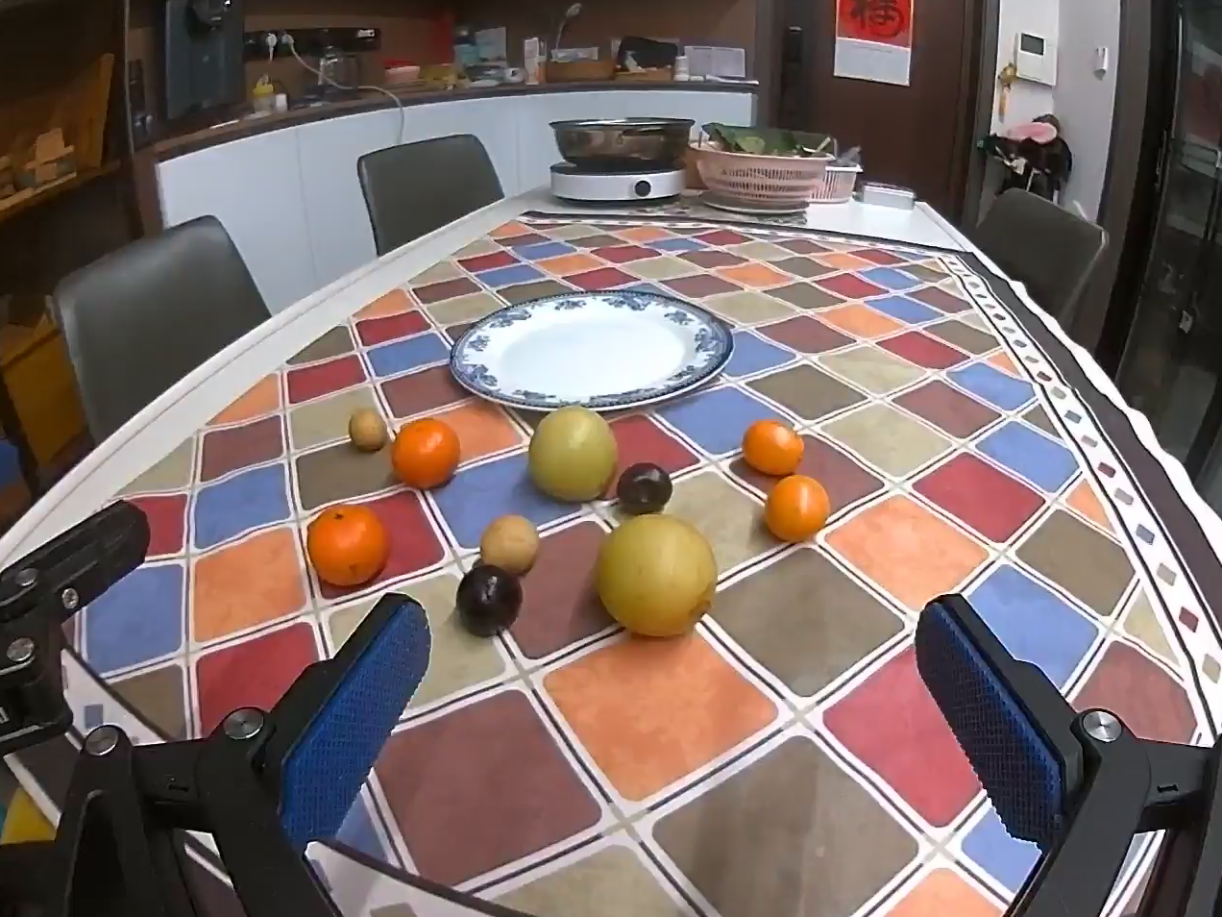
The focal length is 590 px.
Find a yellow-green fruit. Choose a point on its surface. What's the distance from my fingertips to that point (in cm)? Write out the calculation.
Where the fingertips would meet: pixel (678, 585), depth: about 12.9 cm
Yellow-green fruit: pixel (655, 568), depth: about 21.5 cm
Forward = object depth - fingertip depth = 21.5 - 12.9 = 8.6 cm
Right of the fingertips: about -0.8 cm
Down from the fingertips: about 1.7 cm
Total distance = sqrt(forward^2 + right^2 + down^2) = sqrt(8.6^2 + (-0.8)^2 + 1.7^2) = 8.8 cm
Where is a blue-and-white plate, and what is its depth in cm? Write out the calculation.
Pixel: (613, 347)
Opposite edges: (449, 363), (731, 340)
Span in pixels = sqrt((731 - 449)^2 + (363 - 340)^2) = 283 px
Actual span: about 21.5 cm
Distance from the camera = focal length * actual span / span in pixels = 590 * 21.5 / 283 = 44.8 cm
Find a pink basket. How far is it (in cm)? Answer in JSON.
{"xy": [751, 178], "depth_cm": 87.2}
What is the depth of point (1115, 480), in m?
0.33
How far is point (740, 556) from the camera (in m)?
0.28
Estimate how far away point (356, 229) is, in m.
1.26
